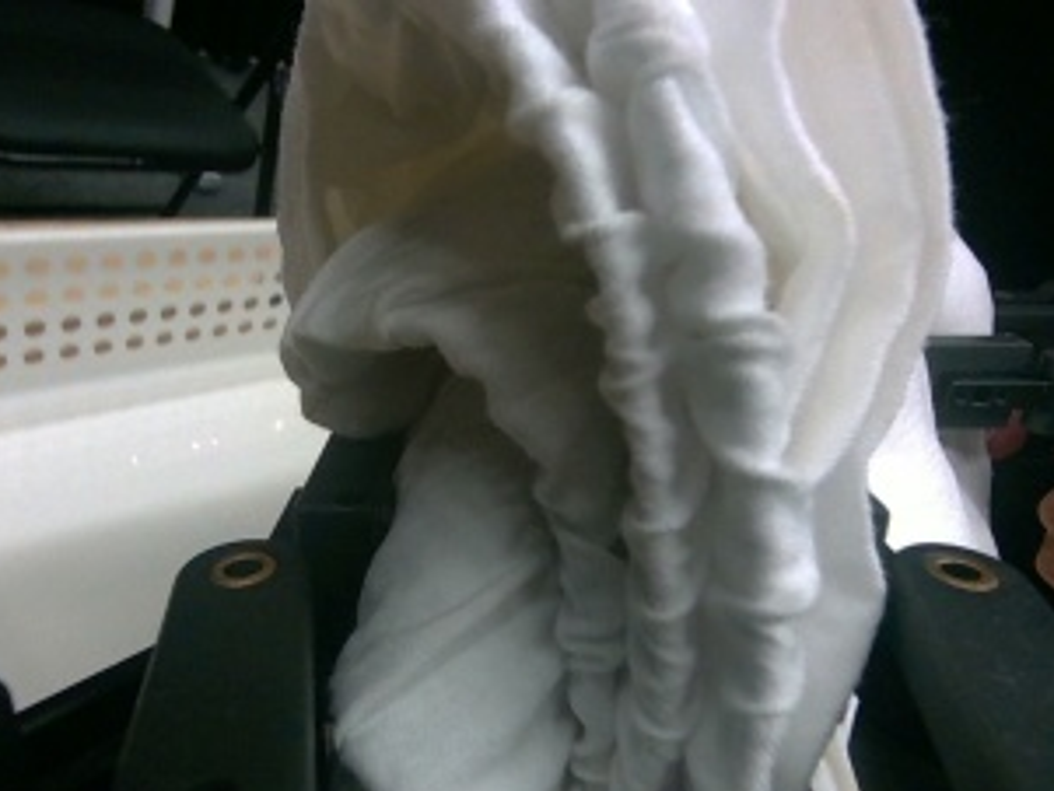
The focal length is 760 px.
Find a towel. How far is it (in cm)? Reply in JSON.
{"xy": [618, 236], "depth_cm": 5.7}
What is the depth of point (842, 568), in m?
0.065
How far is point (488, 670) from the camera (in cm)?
6.9
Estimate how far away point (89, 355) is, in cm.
35.0
